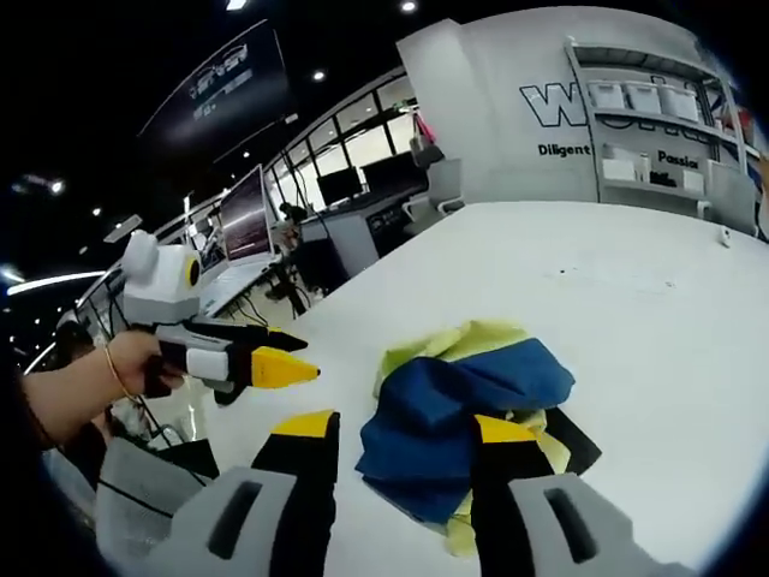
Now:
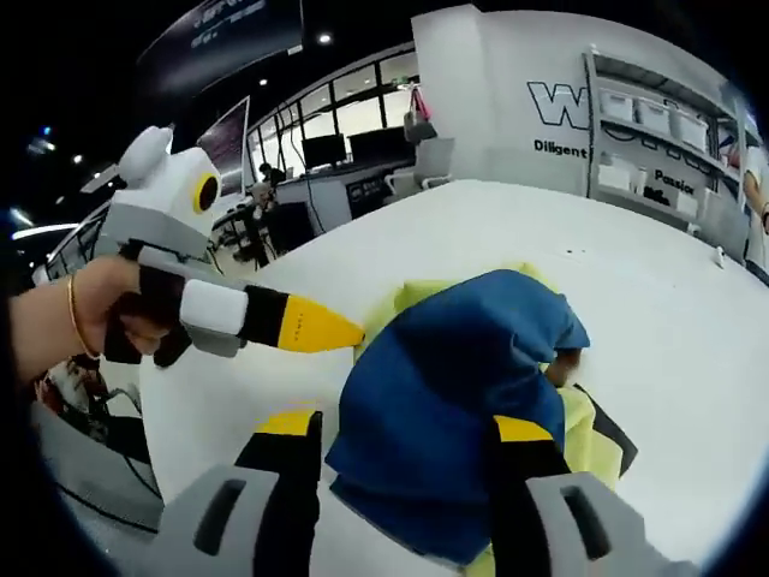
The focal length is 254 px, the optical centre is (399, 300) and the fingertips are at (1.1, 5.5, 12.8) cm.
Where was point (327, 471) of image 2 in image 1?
[355, 473]
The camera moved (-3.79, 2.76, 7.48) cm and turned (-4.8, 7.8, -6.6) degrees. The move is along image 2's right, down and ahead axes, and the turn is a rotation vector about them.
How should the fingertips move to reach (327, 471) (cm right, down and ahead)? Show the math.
Match in image 1: (355, 473)
Lens distortion: too large to triangulate
Depth: about 14.1 cm
Right of the camera: about -5.0 cm
Down from the camera: about 11.9 cm
Offset = (right, down, depth) - fingertips = (-5.0, 11.9, 14.1) - (1.1, 5.5, 12.8) = (-6.1, 6.4, 1.3) cm
If I closed now, would that point be between the fingertips? no
